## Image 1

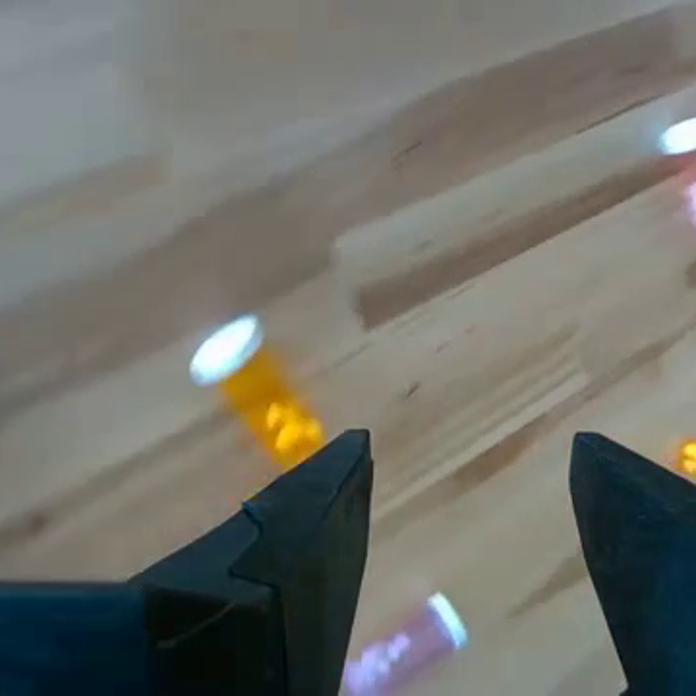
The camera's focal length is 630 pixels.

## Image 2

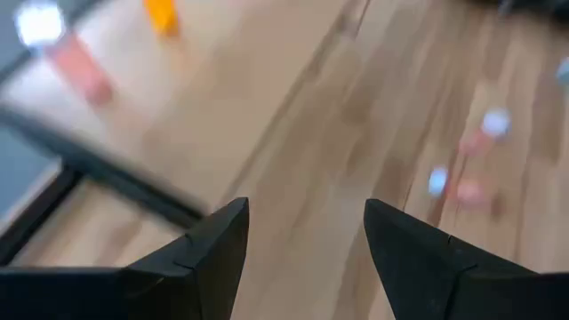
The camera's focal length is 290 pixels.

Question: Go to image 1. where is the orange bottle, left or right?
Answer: left

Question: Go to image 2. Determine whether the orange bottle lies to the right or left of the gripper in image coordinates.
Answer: left

